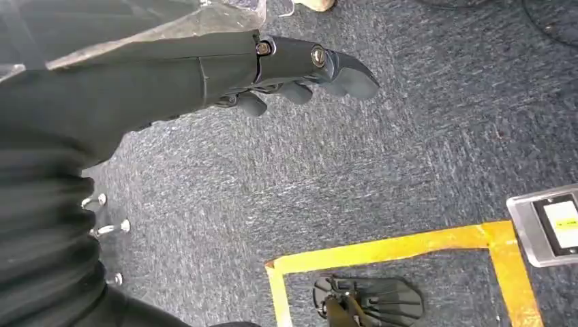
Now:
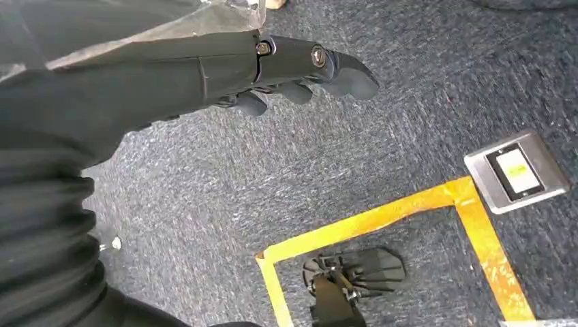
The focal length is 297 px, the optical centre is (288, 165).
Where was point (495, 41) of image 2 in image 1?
[562, 80]
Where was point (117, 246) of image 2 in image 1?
[126, 229]
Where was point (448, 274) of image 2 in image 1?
[470, 320]
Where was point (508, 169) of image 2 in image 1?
[556, 221]
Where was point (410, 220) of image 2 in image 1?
[436, 256]
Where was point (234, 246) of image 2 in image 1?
[244, 249]
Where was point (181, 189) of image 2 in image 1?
[197, 182]
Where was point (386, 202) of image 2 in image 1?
[412, 233]
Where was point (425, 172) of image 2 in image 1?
[460, 208]
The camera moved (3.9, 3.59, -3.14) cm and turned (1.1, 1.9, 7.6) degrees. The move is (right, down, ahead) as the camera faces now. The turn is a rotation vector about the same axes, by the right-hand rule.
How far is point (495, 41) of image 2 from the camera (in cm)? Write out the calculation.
Same point in image 1: (562, 80)
Lens distortion: small
Corrected for the turn = (562, 80) rotated by (-1.1, -1.9, -7.6) degrees = (530, 55)
Shift in x = 530 - 495 = 35 px
Pixels from centre = 530 - 288 = 242 px
Depth = (focal length × move right - pixels from centre × move ahead) / shift = (297 × 3.9 - 242 × (-3.14)) / 35 = (1158.3 - (-759.88)) / 35 = 1918.18 / 35 = 54.8 cm
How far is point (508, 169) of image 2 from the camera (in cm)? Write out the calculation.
Same point in image 1: (556, 221)
Lens distortion: small
Corrected for the turn = (556, 221) rotated by (-1.1, -1.9, -7.6) degrees = (545, 191)
Shift in x = 545 - 508 = 37 px
Pixels from centre = 545 - 288 = 257 px
Depth = (focal length × move right - pixels from centre × move ahead) / shift = (297 × 3.9 - 257 × (-3.14)) / 37 = (1158.3 - (-806.98)) / 37 = 1965.28 / 37 = 53.1 cm
